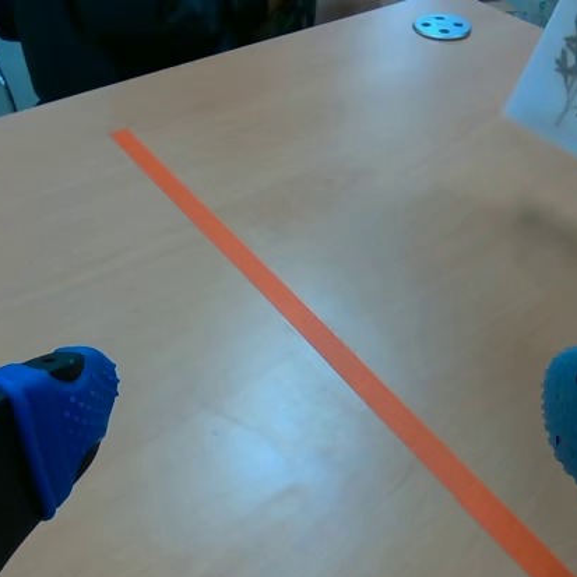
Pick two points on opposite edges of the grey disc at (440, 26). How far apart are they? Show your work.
True span ≈ 7.7 cm
Edge pixels: (414, 26), (470, 26)
Span in pixels = 470 − 414 = 56 px
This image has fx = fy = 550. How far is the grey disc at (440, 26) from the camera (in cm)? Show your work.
Distance from the camera = focal length × true span ÷ span in pixels = 550 × 7.7 ÷ 56 = 75.6 cm
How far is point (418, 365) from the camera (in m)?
0.38
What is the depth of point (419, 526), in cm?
30.4
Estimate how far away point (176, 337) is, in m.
0.38
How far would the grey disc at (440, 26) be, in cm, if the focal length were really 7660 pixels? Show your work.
Distance from the camera = focal length × true span ÷ span in pixels = 7660 × 7.7 ÷ 56 = 1053.2 cm
